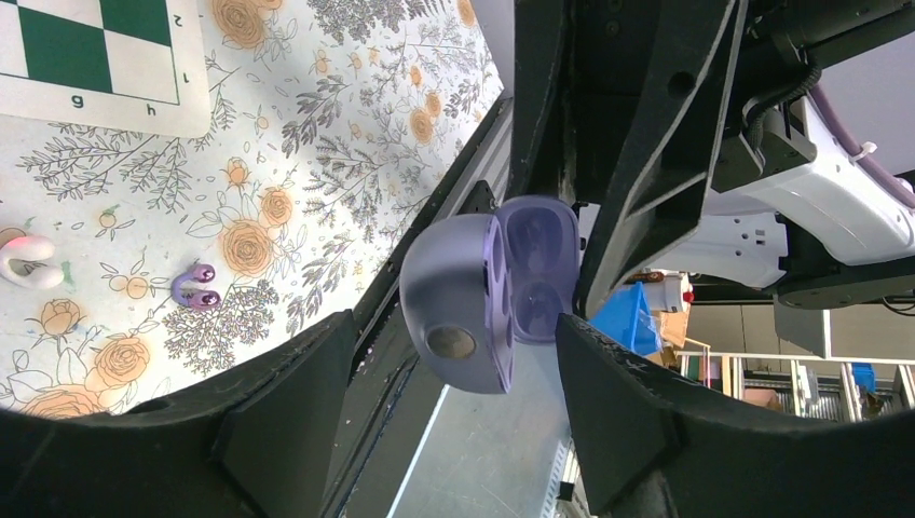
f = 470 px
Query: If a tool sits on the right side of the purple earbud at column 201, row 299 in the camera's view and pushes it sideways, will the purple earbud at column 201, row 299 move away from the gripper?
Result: Yes
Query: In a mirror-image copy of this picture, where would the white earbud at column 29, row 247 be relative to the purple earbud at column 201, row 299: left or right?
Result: Right
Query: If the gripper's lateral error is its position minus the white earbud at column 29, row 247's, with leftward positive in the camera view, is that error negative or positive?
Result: Negative
